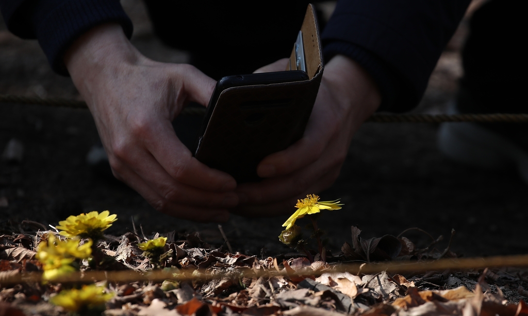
Does a 6 inches opening suffice to grasp the leather phone case at (263, 115) across its width?
Answer:
yes
Say the depth of the leather phone case at (263, 115). (in inches)
Answer:
19.2 inches
